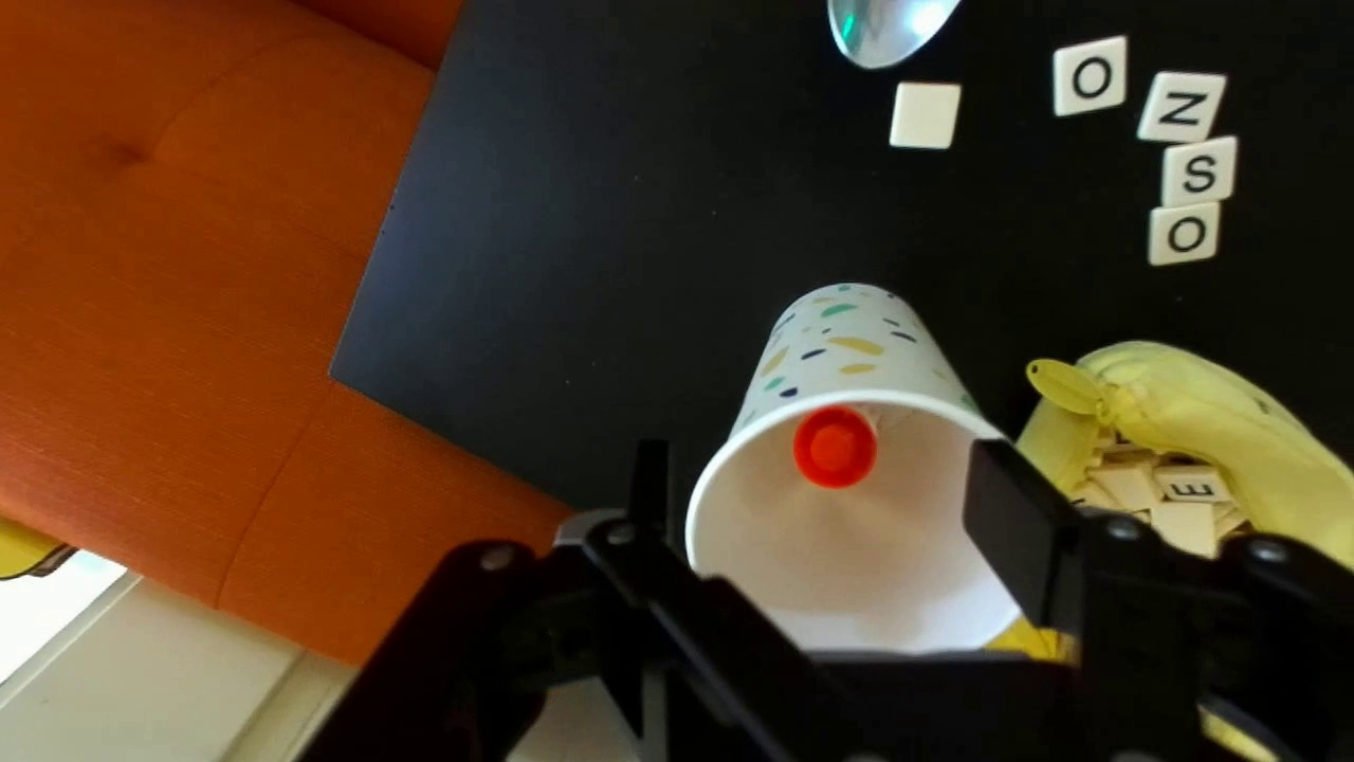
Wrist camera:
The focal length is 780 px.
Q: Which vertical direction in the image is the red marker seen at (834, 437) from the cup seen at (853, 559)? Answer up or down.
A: up
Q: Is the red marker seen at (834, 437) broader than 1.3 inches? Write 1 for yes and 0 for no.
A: 0
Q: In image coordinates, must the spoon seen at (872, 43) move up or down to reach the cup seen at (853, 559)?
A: down
